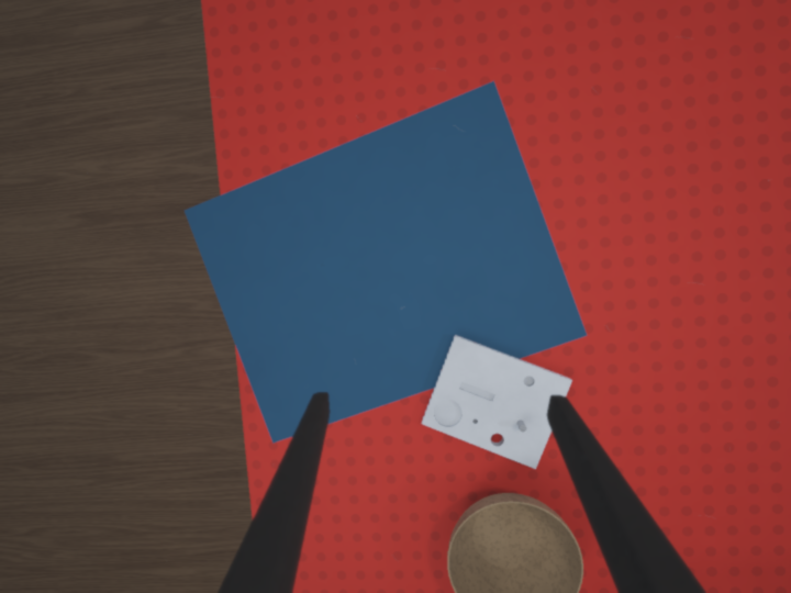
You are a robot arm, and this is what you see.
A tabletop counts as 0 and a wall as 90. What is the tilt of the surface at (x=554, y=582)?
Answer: 62°
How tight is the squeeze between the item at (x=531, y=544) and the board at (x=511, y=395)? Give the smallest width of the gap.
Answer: 0.026 metres
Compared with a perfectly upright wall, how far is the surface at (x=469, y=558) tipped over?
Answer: 45°
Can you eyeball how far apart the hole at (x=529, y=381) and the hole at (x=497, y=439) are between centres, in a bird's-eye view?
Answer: 0.063 metres
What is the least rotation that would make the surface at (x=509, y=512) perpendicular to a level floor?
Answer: 90°
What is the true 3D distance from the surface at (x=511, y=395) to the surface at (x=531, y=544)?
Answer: 0.147 metres
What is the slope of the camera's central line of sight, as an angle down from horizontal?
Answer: 83°
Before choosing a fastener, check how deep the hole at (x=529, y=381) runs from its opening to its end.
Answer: 0.005 metres
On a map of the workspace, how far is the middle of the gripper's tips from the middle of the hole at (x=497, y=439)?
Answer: 0.136 metres
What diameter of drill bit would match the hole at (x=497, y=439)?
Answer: 0.013 metres
